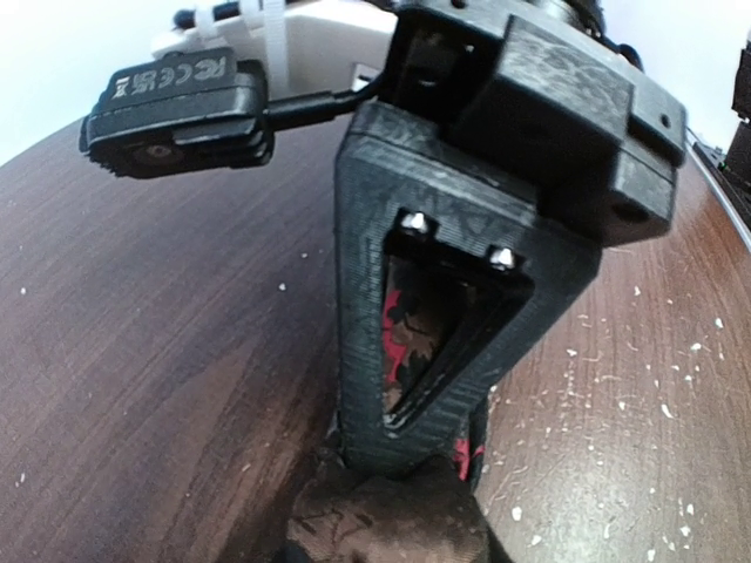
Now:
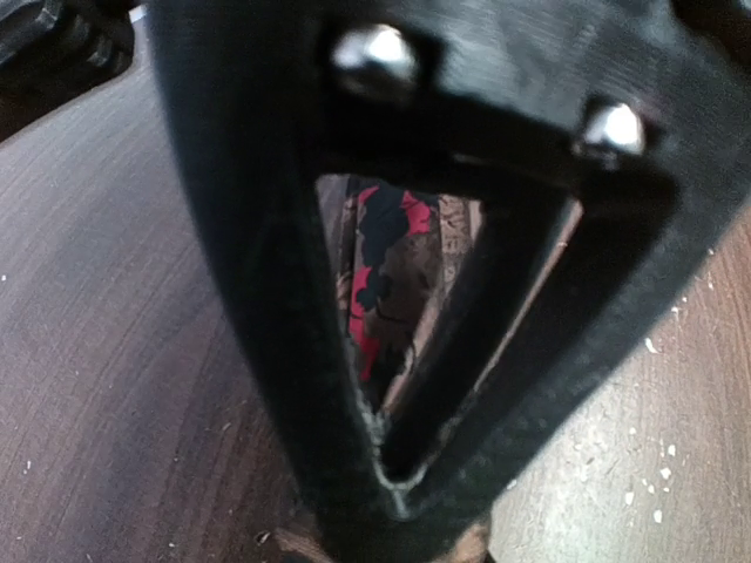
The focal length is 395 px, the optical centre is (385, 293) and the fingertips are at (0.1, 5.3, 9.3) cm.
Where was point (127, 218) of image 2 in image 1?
[158, 255]
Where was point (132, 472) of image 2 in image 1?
[138, 502]
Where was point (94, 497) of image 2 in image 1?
[91, 523]
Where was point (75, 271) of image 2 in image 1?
[100, 297]
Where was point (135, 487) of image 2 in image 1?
[139, 518]
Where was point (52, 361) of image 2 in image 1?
[64, 379]
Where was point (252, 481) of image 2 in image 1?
[269, 525]
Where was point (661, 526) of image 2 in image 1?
out of view
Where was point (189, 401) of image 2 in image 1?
[209, 439]
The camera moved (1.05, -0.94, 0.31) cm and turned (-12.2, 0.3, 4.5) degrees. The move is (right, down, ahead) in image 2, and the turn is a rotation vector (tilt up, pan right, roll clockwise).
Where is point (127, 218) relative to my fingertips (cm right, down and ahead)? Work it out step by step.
Same point in image 1: (158, 255)
Lens distortion: too large to triangulate
Depth ~ 16.2 cm
Right of the camera ~ -12.5 cm
Down from the camera ~ -3.6 cm
From the fingertips = (right, down, depth) - fingertips = (-12.5, -3.6, 16.2) - (0.1, 5.3, 9.3) = (-12.6, -8.9, 6.9) cm
Between the fingers? no
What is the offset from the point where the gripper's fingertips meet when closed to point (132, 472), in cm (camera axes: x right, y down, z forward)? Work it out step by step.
Same point in image 1: (138, 502)
Lens distortion: too large to triangulate
Depth ~ 10.0 cm
Right of the camera ~ -8.1 cm
Down from the camera ~ 5.7 cm
From the fingertips = (right, down, depth) - fingertips = (-8.1, 5.7, 10.0) - (0.1, 5.3, 9.3) = (-8.2, 0.4, 0.7) cm
Between the fingers? no
